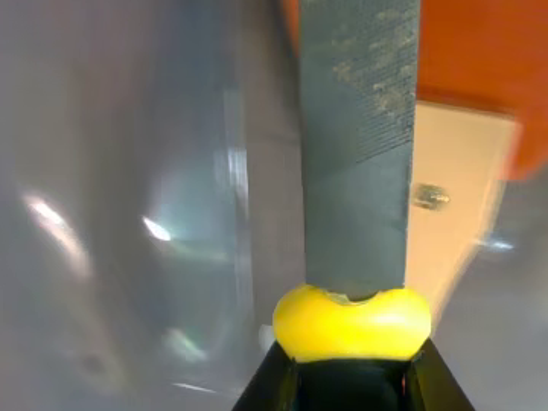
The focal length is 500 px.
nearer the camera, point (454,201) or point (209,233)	point (454,201)
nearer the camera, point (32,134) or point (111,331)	point (32,134)
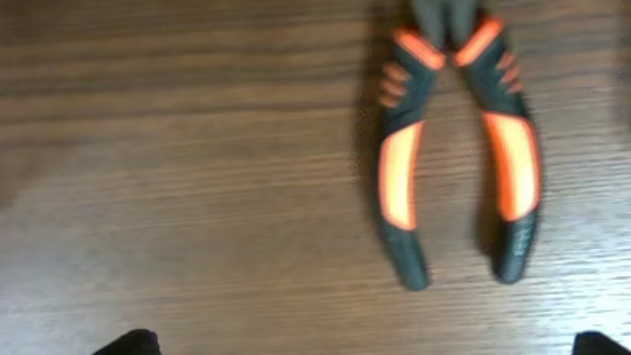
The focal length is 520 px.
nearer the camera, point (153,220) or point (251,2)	point (251,2)
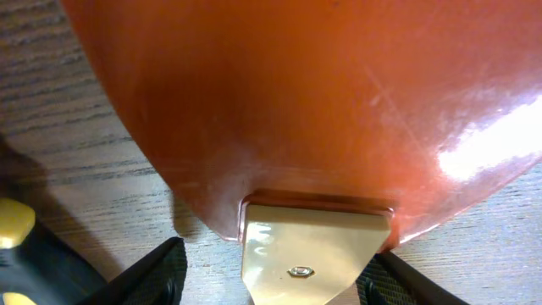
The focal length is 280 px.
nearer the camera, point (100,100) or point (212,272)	point (100,100)
